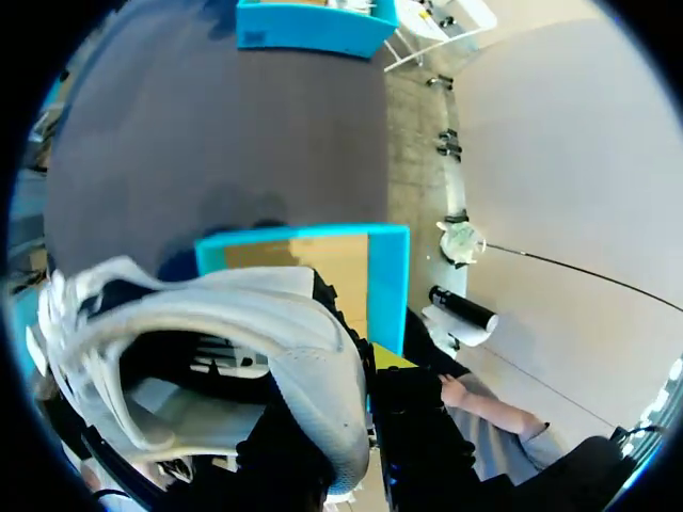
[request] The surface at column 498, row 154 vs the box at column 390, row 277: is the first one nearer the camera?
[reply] No.
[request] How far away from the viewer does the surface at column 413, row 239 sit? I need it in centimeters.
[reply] Approximately 146.4 centimeters.
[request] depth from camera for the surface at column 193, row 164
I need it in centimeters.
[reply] Approximately 30.0 centimeters.
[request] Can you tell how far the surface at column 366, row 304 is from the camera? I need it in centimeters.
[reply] Approximately 49.5 centimeters.
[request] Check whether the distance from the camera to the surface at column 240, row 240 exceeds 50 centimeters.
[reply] No.
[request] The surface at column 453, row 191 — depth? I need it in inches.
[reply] Approximately 59.3 inches.
